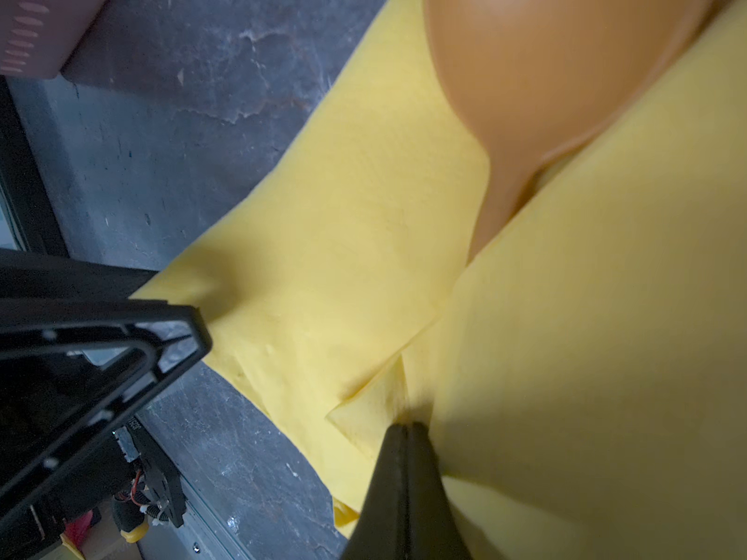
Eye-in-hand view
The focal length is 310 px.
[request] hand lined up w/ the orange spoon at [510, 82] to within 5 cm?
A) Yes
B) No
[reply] B
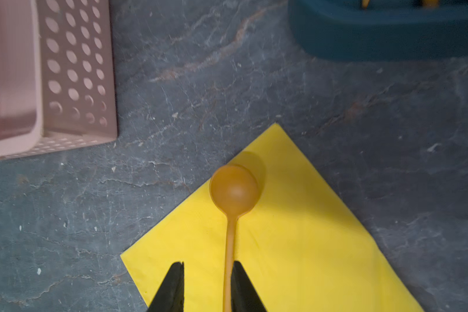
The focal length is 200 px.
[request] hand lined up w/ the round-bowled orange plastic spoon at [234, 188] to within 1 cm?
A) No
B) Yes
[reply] A
